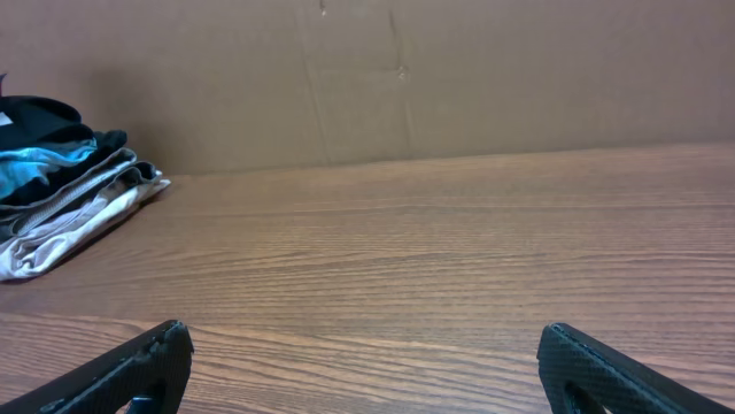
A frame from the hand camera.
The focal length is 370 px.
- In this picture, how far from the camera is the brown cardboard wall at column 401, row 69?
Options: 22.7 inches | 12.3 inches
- 22.7 inches
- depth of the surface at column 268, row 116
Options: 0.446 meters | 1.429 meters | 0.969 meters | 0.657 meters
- 0.657 meters
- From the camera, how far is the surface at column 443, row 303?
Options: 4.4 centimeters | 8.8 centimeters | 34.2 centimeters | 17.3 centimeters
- 34.2 centimeters
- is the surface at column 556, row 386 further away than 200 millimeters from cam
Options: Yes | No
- No
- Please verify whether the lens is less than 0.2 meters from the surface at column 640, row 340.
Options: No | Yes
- No
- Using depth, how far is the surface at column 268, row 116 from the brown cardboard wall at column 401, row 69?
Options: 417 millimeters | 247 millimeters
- 247 millimeters
